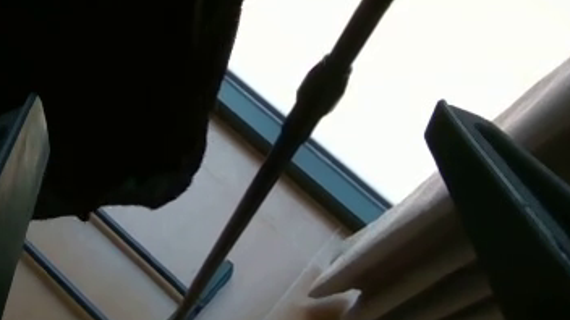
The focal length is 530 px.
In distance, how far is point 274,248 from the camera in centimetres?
126.8

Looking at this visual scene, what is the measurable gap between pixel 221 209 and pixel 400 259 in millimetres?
453

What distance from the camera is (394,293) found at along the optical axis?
3.436 feet

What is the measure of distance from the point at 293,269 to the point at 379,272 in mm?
262

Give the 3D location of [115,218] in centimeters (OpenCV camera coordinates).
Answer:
(-38.5, 13.6, 115.2)

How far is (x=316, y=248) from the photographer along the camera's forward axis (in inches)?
51.62

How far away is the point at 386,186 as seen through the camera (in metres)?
1.378

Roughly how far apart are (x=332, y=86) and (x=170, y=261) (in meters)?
0.829

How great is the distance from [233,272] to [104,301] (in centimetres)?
30.0

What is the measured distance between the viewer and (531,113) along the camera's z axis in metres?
0.722

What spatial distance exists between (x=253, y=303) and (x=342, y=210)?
0.340 meters

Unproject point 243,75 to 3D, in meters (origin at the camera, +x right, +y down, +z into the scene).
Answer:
(-0.117, -0.241, 1.473)

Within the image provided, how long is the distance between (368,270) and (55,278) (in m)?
0.635

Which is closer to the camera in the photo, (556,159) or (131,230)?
(556,159)

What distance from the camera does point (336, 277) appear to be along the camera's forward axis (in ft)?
3.730

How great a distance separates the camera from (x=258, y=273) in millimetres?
1219

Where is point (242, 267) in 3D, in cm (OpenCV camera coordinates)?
(-10.0, 24.9, 121.0)

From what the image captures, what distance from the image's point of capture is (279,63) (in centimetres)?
147.1

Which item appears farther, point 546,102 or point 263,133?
point 263,133

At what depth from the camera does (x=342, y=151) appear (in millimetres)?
1409
